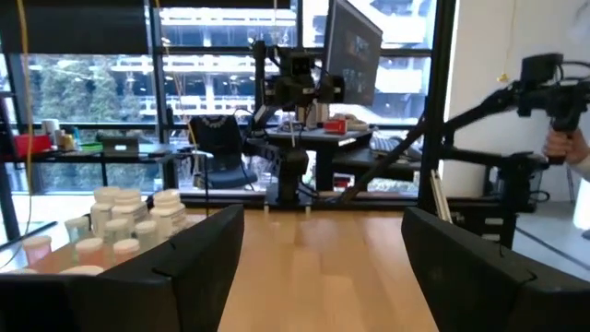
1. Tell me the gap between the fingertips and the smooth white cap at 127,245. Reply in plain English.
Distance from the fingertips to the smooth white cap at 127,245: 33.5 cm.
